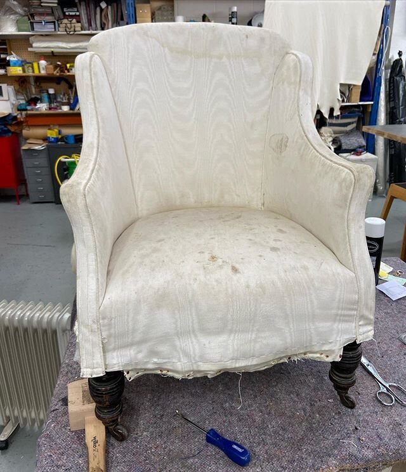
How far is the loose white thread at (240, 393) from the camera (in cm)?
100.3
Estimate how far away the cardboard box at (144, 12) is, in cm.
320.3
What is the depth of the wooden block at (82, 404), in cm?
87.7
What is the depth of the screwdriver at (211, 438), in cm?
81.7
